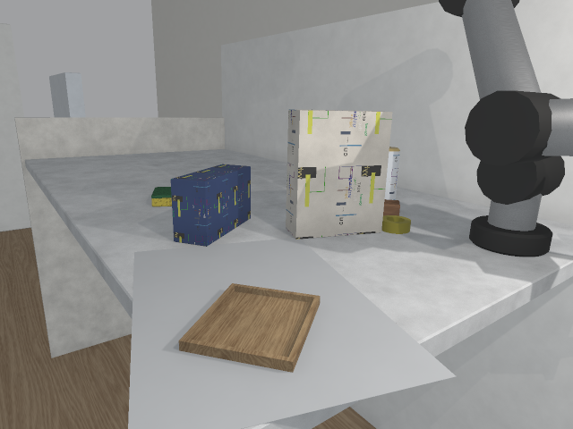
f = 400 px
<question>what is distance of the box at (210, 203) to the camera
A: 31.3 centimeters B: 61.5 centimeters</question>
<answer>B: 61.5 centimeters</answer>
<question>what is distance of the tray at (254, 327) to the camera
A: 20.2 centimeters B: 151.9 centimeters C: 39.5 centimeters D: 77.5 centimeters</question>
<answer>C: 39.5 centimeters</answer>
<question>what is distance of the spot at pixel (6, 386) to the camera
A: 146.1 centimeters B: 239.0 centimeters</question>
<answer>A: 146.1 centimeters</answer>
